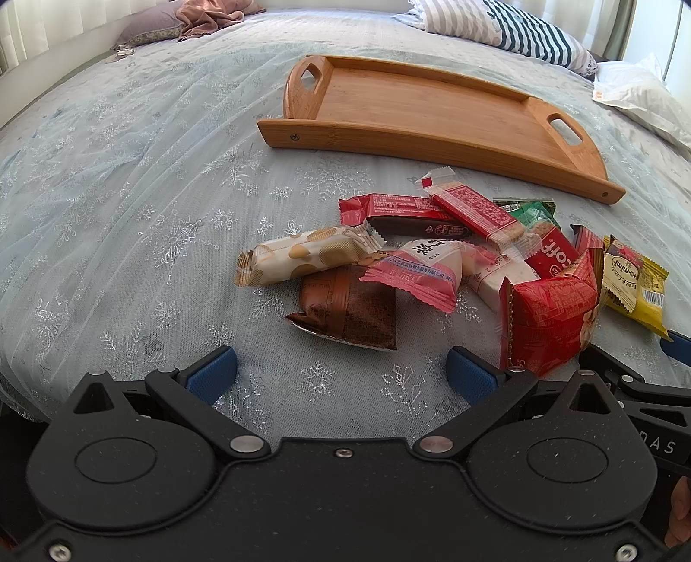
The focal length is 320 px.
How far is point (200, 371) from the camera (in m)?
0.104
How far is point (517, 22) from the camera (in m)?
0.902
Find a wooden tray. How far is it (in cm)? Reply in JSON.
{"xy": [368, 106], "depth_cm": 31.6}
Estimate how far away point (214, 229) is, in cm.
19.1
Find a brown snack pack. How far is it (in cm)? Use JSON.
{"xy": [346, 309], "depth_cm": 14.7}
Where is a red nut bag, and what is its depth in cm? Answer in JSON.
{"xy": [548, 317], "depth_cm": 11.9}
